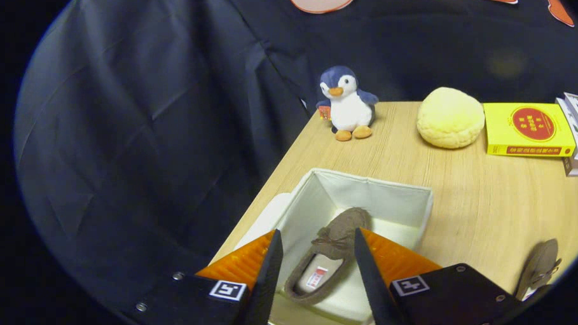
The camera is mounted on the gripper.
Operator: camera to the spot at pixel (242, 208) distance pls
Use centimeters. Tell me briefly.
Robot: Close to 92.4 centimetres.
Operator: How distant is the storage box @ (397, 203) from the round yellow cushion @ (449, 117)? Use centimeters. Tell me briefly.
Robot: About 25.1 centimetres apart.
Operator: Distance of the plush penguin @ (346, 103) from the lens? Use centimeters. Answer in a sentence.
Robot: I'd say 50.3 centimetres.
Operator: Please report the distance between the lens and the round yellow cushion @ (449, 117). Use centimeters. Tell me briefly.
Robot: Close to 32.4 centimetres.
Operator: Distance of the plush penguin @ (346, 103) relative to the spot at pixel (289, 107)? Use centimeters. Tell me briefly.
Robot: Around 47.5 centimetres, point to point.
